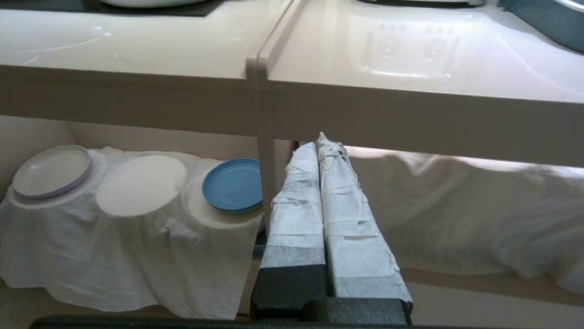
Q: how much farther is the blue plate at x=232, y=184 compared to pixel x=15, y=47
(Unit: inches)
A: 13.1 inches
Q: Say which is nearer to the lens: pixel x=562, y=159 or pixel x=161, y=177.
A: pixel x=562, y=159
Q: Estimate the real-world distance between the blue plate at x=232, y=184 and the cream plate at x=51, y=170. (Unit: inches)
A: 21.3 inches
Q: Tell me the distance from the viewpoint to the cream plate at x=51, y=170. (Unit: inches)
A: 33.4 inches
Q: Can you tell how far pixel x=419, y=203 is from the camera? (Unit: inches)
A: 25.0 inches
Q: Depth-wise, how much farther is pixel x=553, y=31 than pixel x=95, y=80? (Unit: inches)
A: 2.6 inches
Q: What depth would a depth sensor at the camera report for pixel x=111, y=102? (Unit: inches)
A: 17.7 inches
